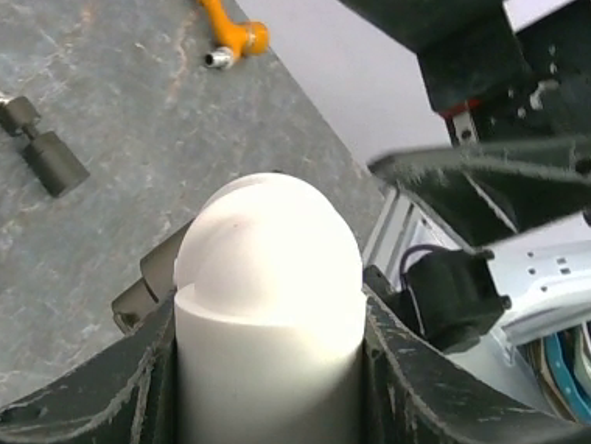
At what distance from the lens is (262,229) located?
0.343 feet

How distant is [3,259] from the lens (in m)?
0.377

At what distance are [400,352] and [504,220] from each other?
17.6 cm

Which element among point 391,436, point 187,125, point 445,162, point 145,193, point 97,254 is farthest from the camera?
point 187,125

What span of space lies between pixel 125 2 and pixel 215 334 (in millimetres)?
570

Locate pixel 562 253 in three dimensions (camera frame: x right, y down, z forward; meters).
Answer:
(0.240, 0.028, 0.555)

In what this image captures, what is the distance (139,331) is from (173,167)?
0.440 m

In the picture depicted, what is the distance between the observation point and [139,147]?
517mm

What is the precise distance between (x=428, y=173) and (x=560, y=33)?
0.385 feet

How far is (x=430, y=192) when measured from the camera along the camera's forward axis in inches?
9.97

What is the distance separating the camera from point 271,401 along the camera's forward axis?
98 mm

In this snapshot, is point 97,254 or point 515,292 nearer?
point 97,254

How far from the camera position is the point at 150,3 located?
2.043ft

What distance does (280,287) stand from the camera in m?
0.098

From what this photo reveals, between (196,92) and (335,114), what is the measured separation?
0.885 ft

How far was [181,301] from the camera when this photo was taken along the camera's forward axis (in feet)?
0.345

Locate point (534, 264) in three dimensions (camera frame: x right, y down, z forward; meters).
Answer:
(0.212, 0.037, 0.547)

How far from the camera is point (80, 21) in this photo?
0.531 meters

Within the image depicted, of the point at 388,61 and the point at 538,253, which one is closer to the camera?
the point at 538,253

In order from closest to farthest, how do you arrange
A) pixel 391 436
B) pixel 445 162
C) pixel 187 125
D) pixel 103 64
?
pixel 391 436
pixel 445 162
pixel 103 64
pixel 187 125

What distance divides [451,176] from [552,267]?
34.9 centimetres

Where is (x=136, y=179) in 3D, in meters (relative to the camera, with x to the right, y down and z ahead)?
(-0.131, -0.035, 0.496)

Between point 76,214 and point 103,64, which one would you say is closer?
point 76,214
